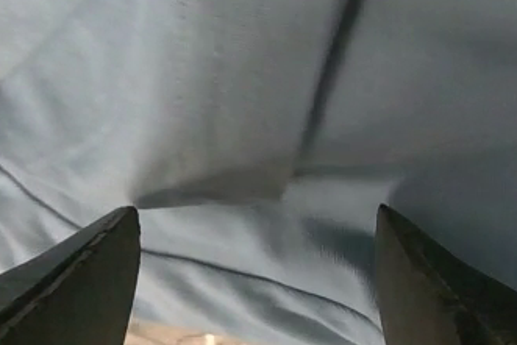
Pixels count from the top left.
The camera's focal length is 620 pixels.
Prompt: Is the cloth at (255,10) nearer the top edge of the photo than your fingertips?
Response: yes

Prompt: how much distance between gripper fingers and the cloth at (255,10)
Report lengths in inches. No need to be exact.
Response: 2 in

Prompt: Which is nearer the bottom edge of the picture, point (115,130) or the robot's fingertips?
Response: the robot's fingertips

